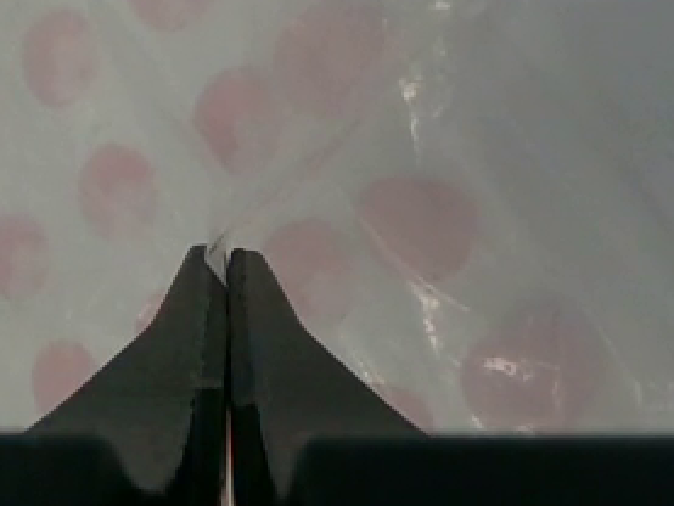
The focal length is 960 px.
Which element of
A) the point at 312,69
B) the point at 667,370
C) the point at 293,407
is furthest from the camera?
the point at 312,69

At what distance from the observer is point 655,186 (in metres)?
0.19

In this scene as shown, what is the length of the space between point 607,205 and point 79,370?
14.5 centimetres

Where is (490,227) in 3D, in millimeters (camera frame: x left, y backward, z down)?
(-32, -207, -6)

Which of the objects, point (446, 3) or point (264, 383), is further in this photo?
point (446, 3)

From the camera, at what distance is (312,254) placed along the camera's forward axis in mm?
225

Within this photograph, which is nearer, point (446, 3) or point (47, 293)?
point (446, 3)

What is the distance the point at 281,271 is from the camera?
22.9 cm

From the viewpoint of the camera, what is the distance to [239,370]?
0.10 m

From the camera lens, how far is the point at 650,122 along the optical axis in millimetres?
191

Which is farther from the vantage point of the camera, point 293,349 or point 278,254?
point 278,254

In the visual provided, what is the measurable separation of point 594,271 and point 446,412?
45 millimetres

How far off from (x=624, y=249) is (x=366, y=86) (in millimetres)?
64

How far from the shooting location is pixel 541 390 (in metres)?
0.21

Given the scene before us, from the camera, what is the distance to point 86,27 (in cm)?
24.2

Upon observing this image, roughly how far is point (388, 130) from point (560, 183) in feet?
0.13

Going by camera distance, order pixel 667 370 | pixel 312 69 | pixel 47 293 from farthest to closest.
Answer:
pixel 47 293 → pixel 312 69 → pixel 667 370

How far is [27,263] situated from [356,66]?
0.366 feet

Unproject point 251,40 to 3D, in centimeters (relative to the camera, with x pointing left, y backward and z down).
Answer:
(2.0, -22.3, -5.1)

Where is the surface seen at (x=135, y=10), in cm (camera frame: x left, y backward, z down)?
(5.2, -23.6, -6.2)

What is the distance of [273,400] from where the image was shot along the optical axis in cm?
8.9

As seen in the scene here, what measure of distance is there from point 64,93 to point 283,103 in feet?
0.22

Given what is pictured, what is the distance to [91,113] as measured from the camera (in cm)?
24.5
